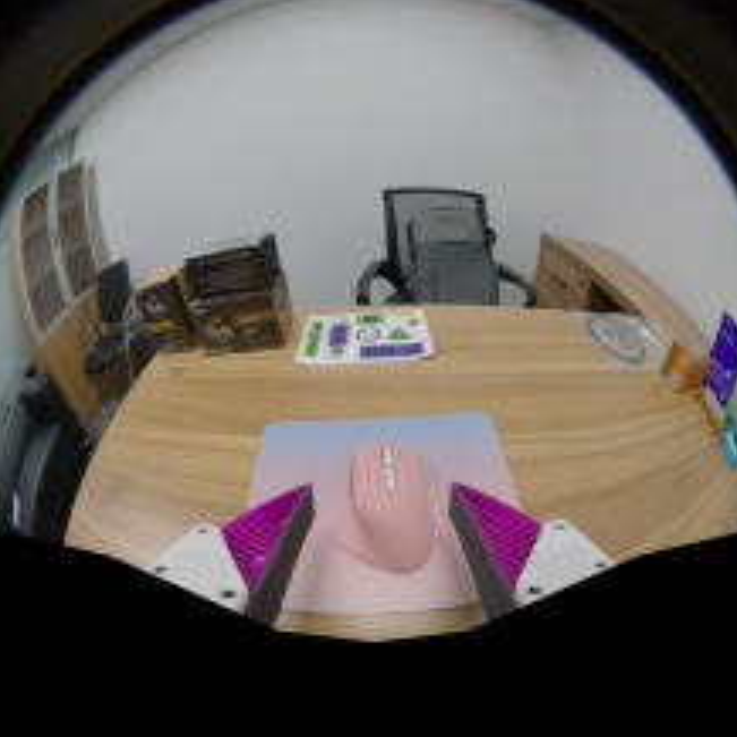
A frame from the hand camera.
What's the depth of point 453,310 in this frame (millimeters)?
518 mm.

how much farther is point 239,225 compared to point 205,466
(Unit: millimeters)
1179 mm.

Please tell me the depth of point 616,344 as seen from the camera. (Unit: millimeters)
414 mm.

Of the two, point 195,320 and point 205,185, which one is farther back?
Point 205,185.

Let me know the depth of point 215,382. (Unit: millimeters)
407 mm.

